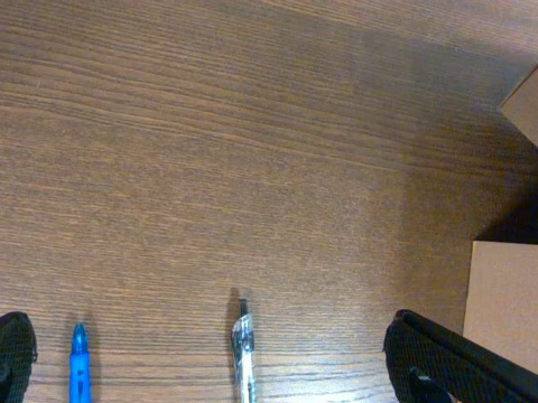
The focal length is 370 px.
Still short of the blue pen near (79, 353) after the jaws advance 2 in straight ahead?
Yep.
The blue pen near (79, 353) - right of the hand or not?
Nope.
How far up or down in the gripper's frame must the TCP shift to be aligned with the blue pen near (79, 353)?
4.0 in down.
